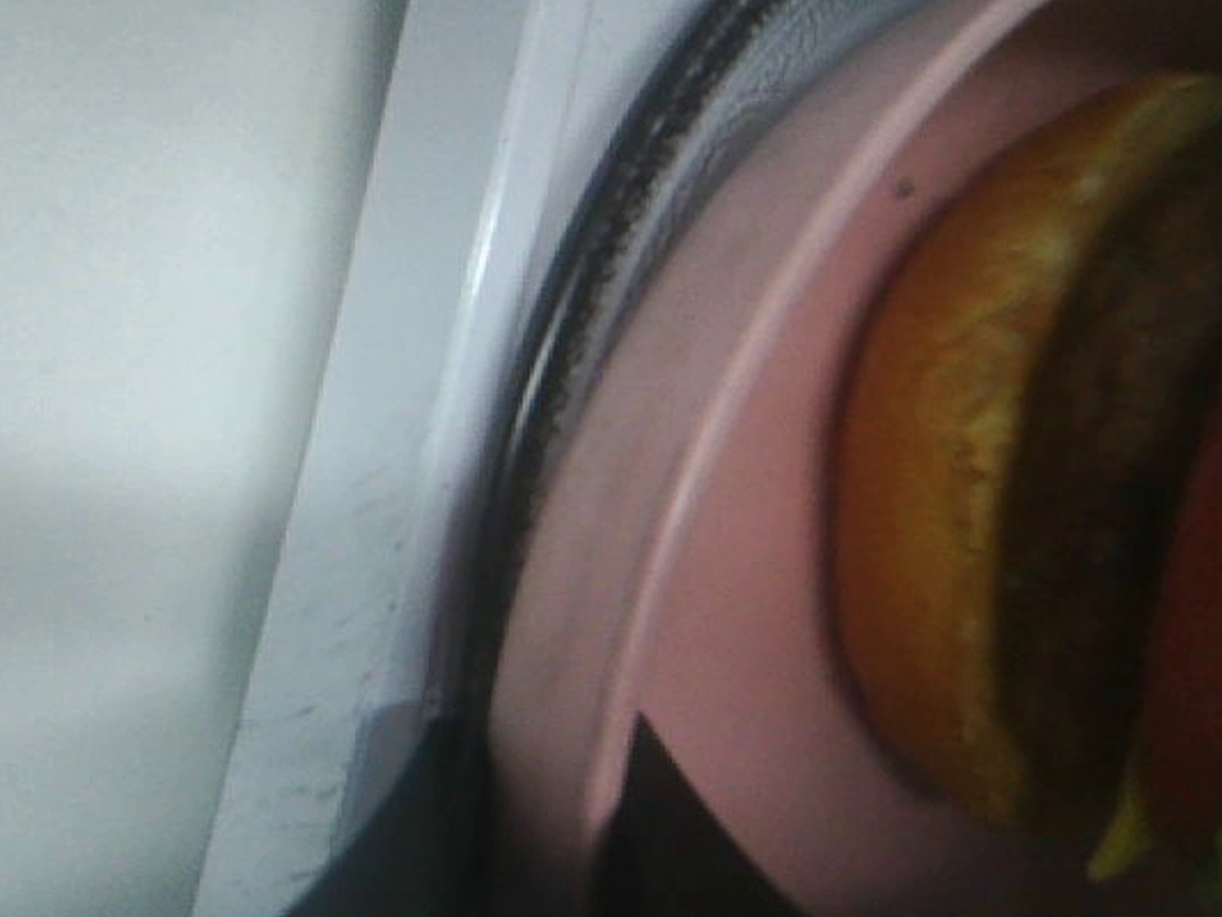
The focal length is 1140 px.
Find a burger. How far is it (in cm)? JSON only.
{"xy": [1012, 500], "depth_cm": 13.8}
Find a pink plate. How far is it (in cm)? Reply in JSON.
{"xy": [714, 590], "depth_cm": 13.9}
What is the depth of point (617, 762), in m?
0.102
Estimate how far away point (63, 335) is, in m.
0.147
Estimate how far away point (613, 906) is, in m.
0.099
